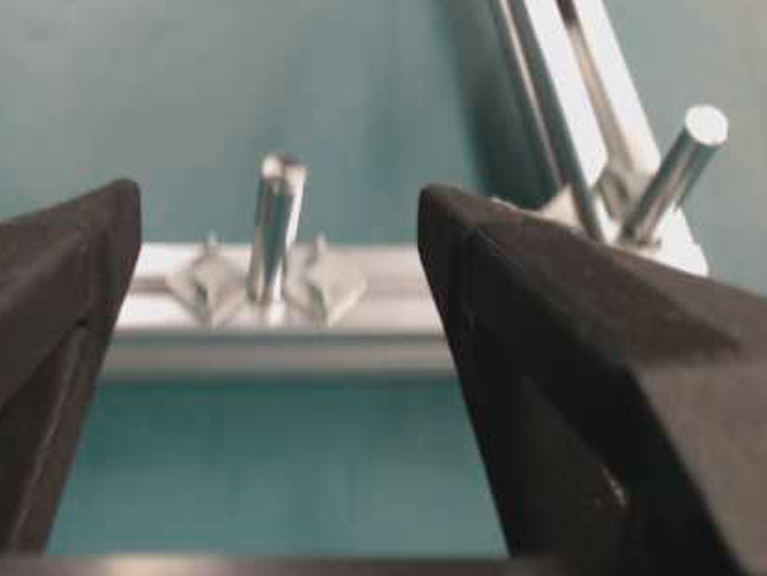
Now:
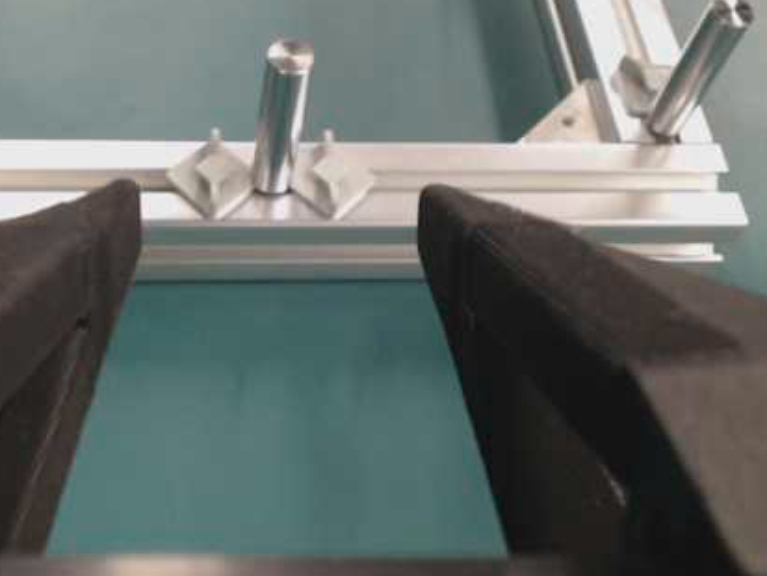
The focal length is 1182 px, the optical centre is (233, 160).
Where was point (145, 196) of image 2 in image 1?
[144, 301]
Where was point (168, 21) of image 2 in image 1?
[167, 129]
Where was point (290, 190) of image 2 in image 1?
[284, 297]
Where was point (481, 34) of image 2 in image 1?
[470, 140]
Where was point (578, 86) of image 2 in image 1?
[563, 187]
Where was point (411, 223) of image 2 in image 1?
[401, 327]
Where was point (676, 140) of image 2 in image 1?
[659, 243]
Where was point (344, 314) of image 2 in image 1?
[338, 416]
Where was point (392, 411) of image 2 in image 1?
[385, 512]
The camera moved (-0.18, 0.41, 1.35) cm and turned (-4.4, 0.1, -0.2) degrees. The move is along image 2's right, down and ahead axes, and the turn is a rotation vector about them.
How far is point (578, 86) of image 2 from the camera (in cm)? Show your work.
Same point in image 1: (563, 187)
Lens distortion: small
Without the rotation = (563, 187) rotated by (4.4, -0.1, 0.2) degrees = (561, 97)
Parallax in x = 561 − 578 = -17 px
Pixels from centre = 561 − 233 = 328 px
Depth = (focal length × move right − pixels from centre × move ahead) ÷ parallax = (1182 × (-0.18) − 328 × 1.35) ÷ (-17) = (-212.76 − 442.8) ÷ (-17) = -655.56 ÷ (-17) = 38.6 cm
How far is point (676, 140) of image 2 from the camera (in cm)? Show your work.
Same point in image 1: (659, 243)
Lens distortion: small
Without the rotation = (659, 243) rotated by (4.4, -0.1, 0.2) degrees = (655, 154)
Parallax in x = 655 − 676 = -21 px
Pixels from centre = 655 − 233 = 422 px
Depth = (focal length × move right − pixels from centre × move ahead) ÷ parallax = (1182 × (-0.18) − 422 × 1.35) ÷ (-21) = (-212.76 − 569.7) ÷ (-21) = -782.46 ÷ (-21) = 37.3 cm
